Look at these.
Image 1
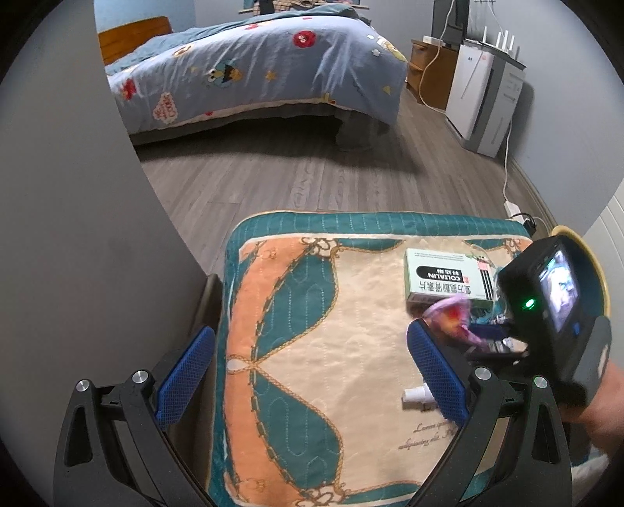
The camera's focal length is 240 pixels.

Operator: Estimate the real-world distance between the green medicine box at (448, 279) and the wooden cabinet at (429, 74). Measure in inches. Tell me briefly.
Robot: Straight line: 66.5 inches.
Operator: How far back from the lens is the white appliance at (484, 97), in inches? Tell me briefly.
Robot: Roughly 28.4 inches from the viewpoint.
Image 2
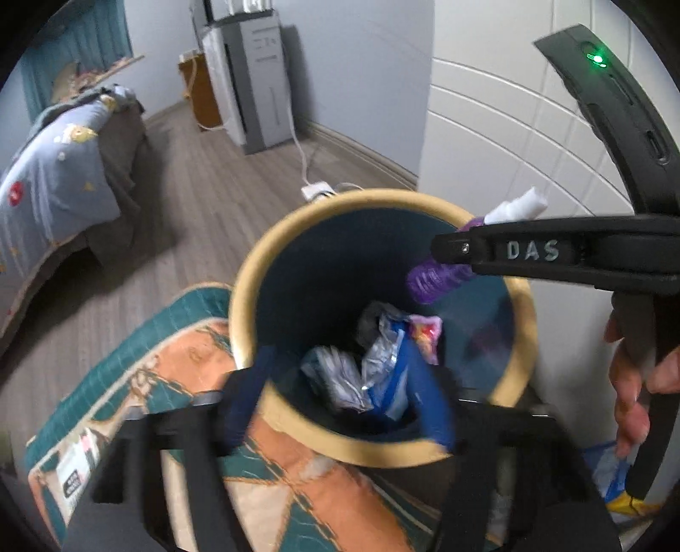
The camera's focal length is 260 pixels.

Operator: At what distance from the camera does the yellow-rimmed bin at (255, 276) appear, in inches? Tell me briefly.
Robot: 8.7 inches from the camera.
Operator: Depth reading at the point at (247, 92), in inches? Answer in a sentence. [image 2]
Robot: It's about 29.1 inches away.
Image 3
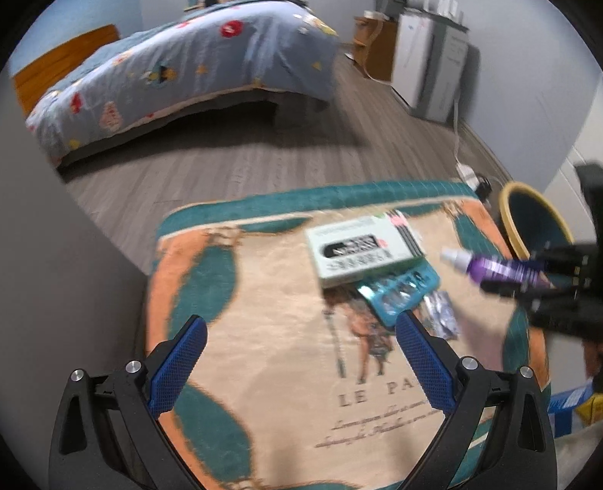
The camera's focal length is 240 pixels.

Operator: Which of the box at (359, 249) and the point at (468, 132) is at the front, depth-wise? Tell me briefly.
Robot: Going with the box at (359, 249).
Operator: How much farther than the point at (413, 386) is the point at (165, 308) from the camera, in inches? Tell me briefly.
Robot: About 1.7 inches.
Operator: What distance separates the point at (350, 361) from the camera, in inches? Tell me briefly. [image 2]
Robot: Around 12.1 inches.
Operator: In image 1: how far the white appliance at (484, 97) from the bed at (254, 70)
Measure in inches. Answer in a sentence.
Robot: That's roughly 40.5 inches.
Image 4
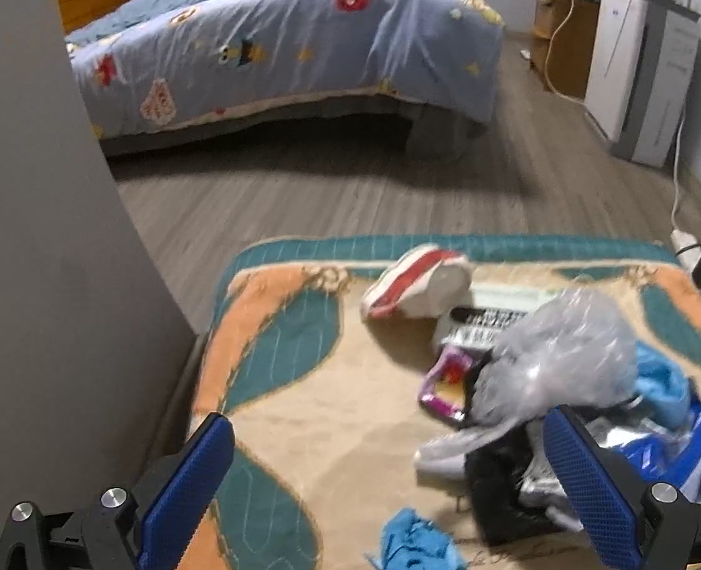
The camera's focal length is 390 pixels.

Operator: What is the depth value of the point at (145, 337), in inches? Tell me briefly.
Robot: Somewhere near 16.5 inches.
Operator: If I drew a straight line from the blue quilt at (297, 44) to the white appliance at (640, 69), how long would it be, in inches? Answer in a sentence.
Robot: That's roughly 39.3 inches.
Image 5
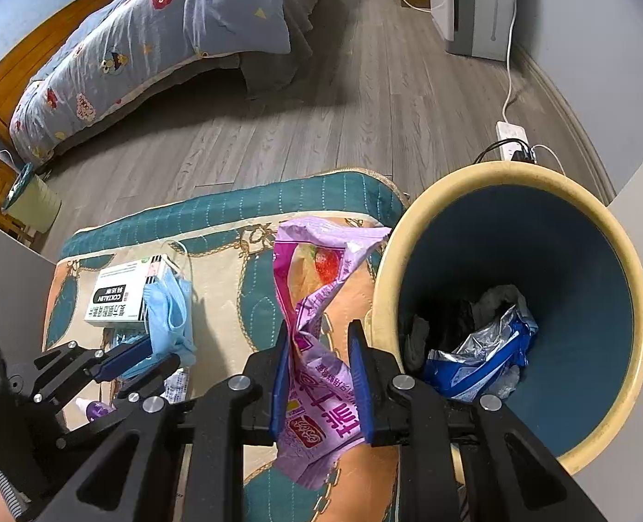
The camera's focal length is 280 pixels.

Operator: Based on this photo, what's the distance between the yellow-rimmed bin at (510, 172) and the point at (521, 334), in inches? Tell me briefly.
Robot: Estimated: 8.1 inches.
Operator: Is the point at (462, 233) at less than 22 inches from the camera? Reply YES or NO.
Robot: YES.
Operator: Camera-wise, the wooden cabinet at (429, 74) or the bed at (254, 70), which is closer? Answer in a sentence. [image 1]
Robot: The nearer one is the bed.
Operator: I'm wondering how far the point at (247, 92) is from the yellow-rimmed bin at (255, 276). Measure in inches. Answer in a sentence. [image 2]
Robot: I'd say 35.6 inches.
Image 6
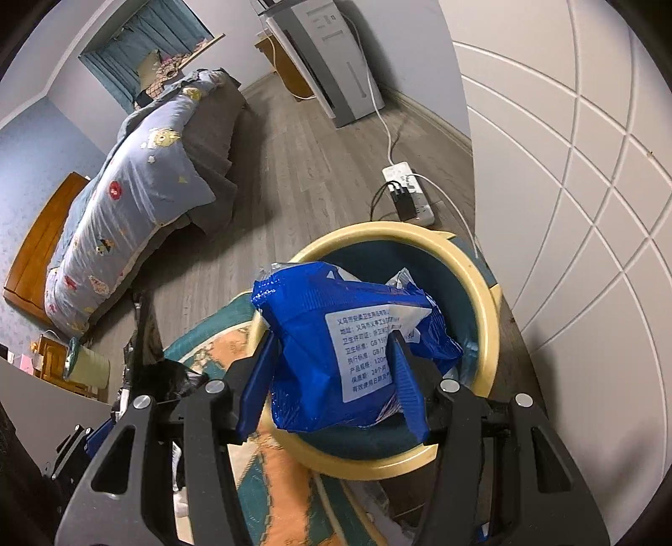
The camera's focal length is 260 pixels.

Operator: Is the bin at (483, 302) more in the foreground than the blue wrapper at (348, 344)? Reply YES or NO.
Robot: NO.
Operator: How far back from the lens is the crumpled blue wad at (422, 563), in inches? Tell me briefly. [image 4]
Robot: Looks like 6.7 inches.
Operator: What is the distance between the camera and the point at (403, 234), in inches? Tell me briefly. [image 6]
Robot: Looks like 10.0 inches.
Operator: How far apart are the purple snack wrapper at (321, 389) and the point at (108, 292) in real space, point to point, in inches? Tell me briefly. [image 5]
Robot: 10.9 inches or so.
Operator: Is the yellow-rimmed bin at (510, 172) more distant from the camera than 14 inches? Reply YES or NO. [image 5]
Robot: NO.
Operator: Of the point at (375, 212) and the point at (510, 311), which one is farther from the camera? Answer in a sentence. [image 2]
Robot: It's the point at (375, 212).
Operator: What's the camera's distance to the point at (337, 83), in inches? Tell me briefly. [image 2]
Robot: Somewhere near 26.0 inches.
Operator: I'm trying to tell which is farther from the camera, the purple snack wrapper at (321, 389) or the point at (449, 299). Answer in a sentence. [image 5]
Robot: The point at (449, 299) sits farther back.
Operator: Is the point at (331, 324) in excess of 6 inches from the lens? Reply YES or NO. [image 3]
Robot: YES.
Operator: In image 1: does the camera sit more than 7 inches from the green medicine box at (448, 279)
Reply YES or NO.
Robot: YES.
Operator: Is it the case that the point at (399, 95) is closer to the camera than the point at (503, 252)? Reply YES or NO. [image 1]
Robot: NO.
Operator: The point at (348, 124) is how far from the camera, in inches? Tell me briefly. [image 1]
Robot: 31.8 inches, roughly.
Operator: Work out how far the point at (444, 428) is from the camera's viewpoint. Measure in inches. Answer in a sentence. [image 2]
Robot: It's 2.6 inches away.
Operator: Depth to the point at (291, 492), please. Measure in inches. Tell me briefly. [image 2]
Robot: Roughly 5.3 inches from the viewpoint.
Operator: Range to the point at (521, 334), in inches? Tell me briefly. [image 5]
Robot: Depth: 11.0 inches.
